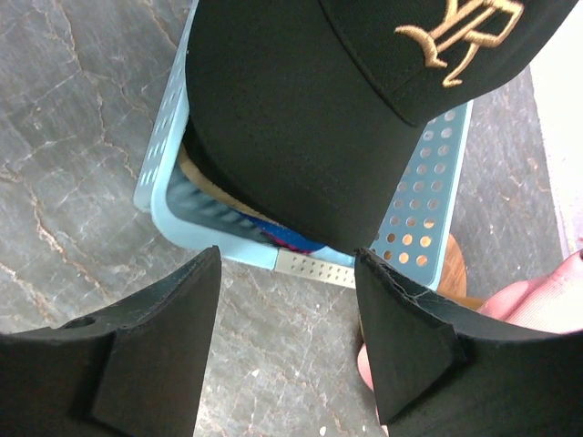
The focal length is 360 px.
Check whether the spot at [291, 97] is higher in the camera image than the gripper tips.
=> yes
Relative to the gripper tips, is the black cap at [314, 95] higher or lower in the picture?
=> higher
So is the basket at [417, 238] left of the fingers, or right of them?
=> right
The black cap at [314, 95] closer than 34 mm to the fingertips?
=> no
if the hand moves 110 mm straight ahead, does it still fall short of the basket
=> no
